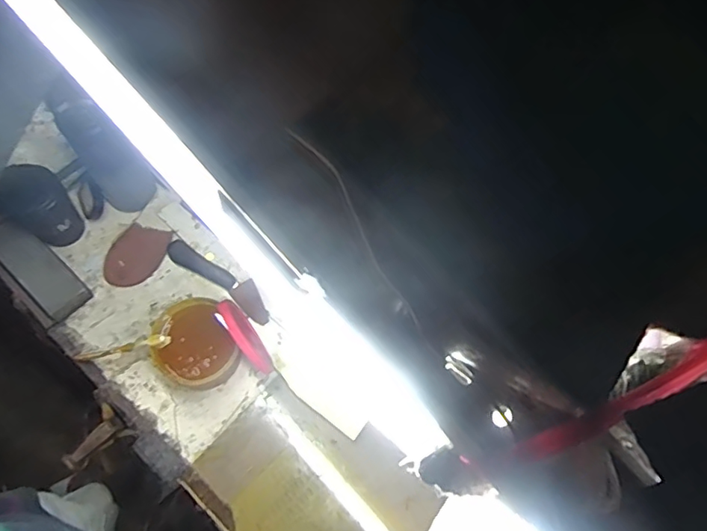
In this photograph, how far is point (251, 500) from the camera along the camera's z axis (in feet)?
2.346

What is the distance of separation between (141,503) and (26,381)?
464mm

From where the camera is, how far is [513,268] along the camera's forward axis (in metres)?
0.510

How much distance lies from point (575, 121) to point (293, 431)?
553 mm

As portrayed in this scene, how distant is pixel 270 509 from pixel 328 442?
119 millimetres

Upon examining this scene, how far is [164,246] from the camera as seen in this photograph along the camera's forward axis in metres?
0.855

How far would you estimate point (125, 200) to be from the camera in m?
0.859

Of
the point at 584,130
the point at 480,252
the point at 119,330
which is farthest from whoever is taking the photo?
the point at 119,330

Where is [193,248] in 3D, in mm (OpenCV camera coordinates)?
(-267, -28, 858)

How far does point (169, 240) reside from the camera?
85.9 centimetres

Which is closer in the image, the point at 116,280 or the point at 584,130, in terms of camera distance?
the point at 584,130

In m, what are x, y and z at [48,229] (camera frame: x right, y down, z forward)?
(-0.471, -0.056, 0.791)

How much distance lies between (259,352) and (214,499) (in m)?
0.208

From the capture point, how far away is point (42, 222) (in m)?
0.778

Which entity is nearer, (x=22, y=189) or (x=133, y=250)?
(x=22, y=189)

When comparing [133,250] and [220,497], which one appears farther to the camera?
[133,250]

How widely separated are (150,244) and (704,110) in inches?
30.12

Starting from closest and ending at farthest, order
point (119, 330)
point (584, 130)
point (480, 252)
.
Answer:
point (584, 130)
point (480, 252)
point (119, 330)

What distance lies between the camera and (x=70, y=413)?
1.465m

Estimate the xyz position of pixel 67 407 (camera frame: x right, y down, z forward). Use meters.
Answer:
(-0.813, 0.403, 1.460)

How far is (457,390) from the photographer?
188 millimetres

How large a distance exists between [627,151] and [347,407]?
50.9 cm

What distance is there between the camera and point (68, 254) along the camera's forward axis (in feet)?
2.792
